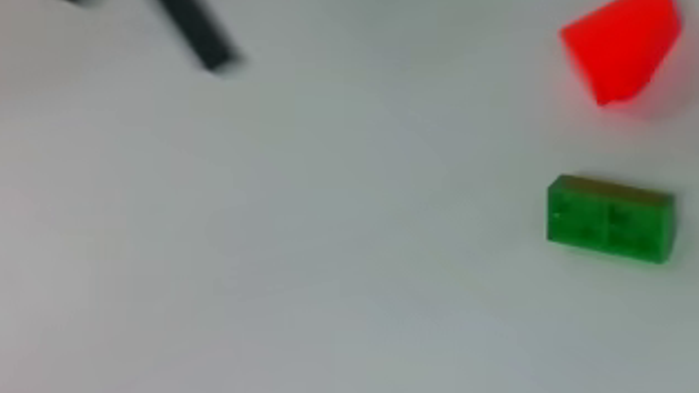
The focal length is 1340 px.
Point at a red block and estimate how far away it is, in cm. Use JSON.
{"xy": [622, 38], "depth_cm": 36.2}
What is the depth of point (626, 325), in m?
0.34
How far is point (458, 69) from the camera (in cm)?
38.8
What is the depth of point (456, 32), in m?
0.40
